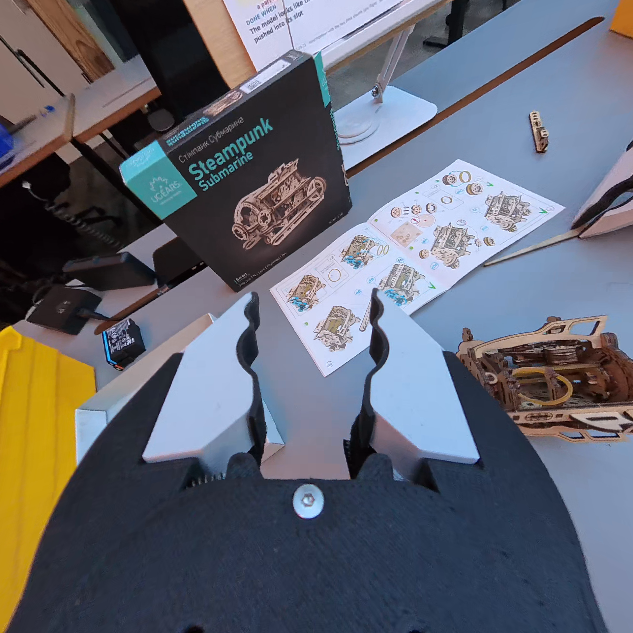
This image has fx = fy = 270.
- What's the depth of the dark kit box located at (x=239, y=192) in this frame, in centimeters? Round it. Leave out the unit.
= 27
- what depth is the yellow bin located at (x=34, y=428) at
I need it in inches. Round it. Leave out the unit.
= 10
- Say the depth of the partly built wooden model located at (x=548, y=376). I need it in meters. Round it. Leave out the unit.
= 0.15
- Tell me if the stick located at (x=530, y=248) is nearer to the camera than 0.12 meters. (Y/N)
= N.
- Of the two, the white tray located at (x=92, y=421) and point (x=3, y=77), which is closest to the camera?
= white tray located at (x=92, y=421)
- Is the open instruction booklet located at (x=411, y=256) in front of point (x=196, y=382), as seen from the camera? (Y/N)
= N.
